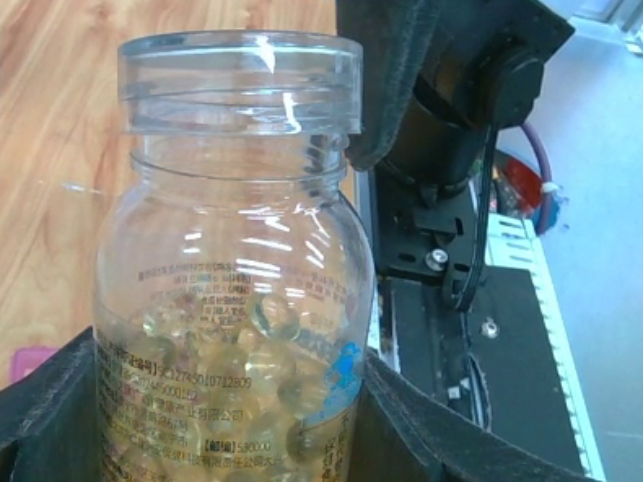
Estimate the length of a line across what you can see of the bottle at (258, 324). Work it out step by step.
Real span ≈ 4.6 cm
Endpoints: (95, 324), (367, 324)
Apparent span = 367 - 95 = 272 px
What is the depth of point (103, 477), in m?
0.12
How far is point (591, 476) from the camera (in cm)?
32.6
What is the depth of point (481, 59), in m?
0.33
